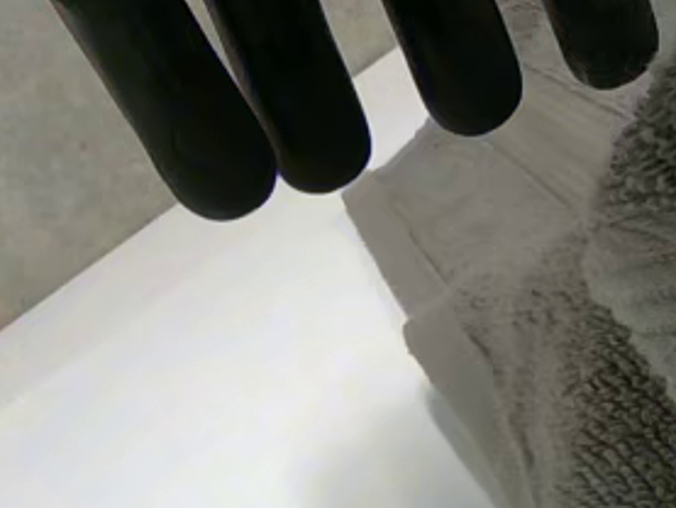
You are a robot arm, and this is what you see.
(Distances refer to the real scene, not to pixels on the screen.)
* **measured distance the spot at pixel (108, 152) to the spot at pixel (418, 406):** 42.6 cm
* **the spot at pixel (15, 365) distance from viewpoint:** 61.1 cm
* **true distance the spot at pixel (84, 382) to the spot at pixel (62, 184):** 19.9 cm
* **proximity winner the spot at pixel (418, 406) vs the spot at pixel (84, 382):** the spot at pixel (418, 406)
